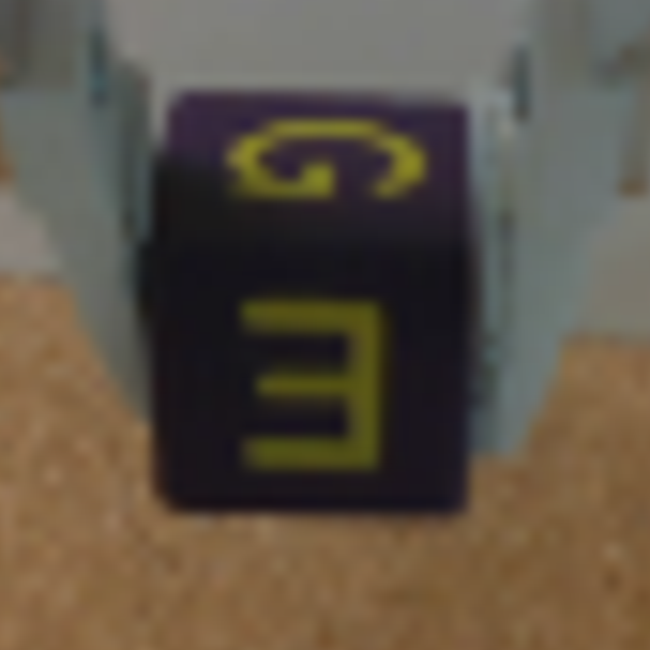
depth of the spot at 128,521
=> 42.1 centimeters
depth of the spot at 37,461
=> 44.1 centimeters
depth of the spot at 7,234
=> 49.5 centimeters
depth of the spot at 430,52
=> 44.0 centimeters
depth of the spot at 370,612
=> 39.2 centimeters
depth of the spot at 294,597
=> 39.8 centimeters
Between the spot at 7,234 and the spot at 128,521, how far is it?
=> 11.8 centimeters
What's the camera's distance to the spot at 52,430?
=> 44.8 centimeters
